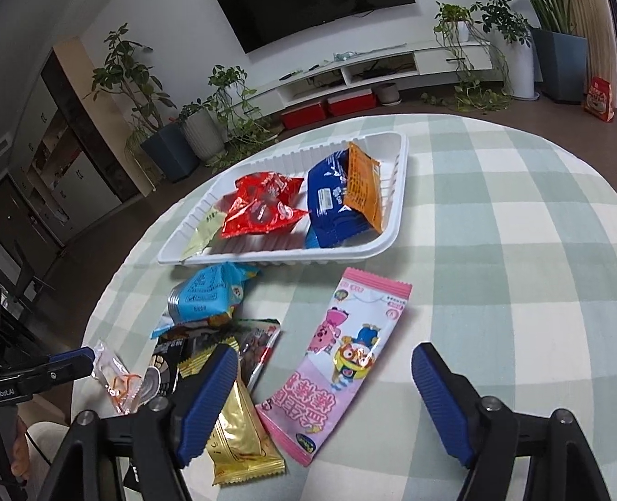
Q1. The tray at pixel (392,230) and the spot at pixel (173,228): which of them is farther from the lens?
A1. The spot at pixel (173,228)

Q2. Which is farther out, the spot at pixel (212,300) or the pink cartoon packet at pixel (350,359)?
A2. The spot at pixel (212,300)

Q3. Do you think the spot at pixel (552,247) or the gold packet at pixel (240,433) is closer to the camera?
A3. The gold packet at pixel (240,433)

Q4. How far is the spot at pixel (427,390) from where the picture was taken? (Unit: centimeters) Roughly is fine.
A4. 9 cm

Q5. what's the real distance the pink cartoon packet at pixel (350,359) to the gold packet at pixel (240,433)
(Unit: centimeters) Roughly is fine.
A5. 8 cm

